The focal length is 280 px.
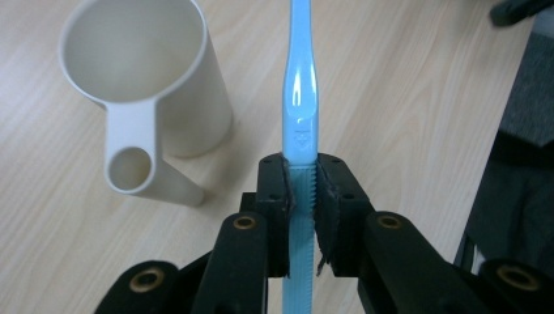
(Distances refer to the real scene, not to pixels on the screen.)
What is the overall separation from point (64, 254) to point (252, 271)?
222mm

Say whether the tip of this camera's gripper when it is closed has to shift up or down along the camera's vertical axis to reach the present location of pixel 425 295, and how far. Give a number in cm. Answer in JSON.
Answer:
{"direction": "down", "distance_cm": 1.7}

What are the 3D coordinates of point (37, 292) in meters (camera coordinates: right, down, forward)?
(-0.172, 0.097, 0.202)

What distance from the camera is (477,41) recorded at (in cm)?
25.0

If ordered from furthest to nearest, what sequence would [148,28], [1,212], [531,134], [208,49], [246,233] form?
[531,134] → [1,212] → [148,28] → [208,49] → [246,233]

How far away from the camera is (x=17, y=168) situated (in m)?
0.23

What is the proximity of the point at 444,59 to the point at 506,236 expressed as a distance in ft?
0.64

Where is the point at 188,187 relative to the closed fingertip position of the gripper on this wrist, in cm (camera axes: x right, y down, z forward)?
(-6.5, 1.2, 6.4)

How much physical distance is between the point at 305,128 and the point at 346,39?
0.19 metres

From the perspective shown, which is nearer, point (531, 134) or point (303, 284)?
point (303, 284)

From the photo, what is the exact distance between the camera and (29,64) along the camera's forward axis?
0.25 metres

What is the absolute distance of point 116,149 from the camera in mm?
125

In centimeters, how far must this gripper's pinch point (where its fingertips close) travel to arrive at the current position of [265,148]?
11.6

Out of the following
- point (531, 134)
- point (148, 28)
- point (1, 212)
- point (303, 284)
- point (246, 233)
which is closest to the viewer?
point (246, 233)

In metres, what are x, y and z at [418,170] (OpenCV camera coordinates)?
(0.110, 0.010, 0.220)

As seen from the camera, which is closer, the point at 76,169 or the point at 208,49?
the point at 208,49

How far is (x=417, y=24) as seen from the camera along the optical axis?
256 mm

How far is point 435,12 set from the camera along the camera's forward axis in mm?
259

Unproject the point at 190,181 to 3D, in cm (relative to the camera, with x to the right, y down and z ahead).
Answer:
(-5.6, 1.5, 18.3)

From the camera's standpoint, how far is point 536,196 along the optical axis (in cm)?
29.6

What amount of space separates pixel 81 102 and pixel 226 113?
13.6cm

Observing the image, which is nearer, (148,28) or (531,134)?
(148,28)

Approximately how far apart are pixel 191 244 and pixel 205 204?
0.03 meters

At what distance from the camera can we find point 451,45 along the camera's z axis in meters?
0.25

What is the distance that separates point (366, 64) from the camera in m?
0.25

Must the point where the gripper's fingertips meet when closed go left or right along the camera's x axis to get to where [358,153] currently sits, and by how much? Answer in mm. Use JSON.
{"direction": "right", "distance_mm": 55}

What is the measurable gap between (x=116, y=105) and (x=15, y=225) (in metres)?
0.17
